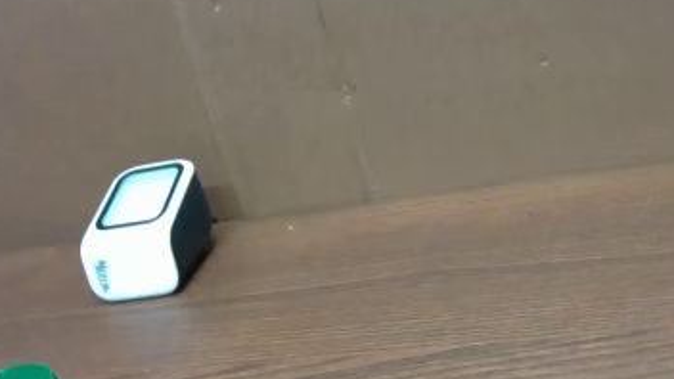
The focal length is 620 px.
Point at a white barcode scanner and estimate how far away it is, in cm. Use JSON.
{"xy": [146, 242], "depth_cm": 54.2}
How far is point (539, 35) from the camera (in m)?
0.563
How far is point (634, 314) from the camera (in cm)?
40.1
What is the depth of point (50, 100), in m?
0.667
